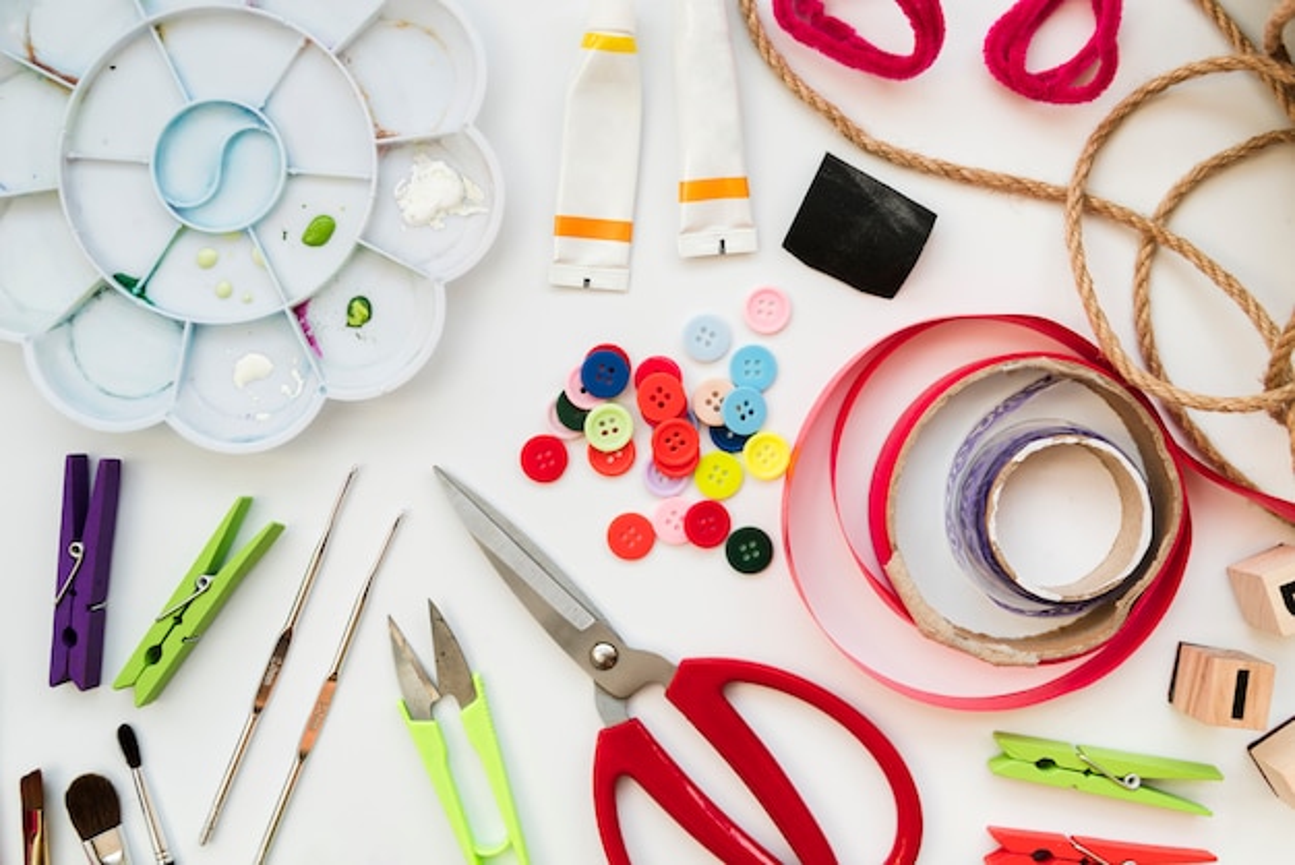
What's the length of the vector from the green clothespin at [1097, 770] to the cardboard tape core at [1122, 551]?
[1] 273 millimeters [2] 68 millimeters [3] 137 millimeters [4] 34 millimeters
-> 2
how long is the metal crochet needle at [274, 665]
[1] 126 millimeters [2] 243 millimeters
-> 1
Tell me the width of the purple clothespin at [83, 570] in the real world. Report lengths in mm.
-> 15 millimeters.
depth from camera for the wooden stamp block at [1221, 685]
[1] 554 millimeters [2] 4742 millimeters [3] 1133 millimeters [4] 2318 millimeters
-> 1
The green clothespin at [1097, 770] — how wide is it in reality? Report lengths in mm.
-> 14 millimeters.
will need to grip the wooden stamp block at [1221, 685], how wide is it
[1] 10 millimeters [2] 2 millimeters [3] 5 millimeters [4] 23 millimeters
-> 4
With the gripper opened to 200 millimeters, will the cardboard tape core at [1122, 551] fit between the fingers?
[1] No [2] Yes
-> 2
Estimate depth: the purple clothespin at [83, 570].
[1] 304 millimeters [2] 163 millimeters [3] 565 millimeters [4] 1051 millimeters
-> 3
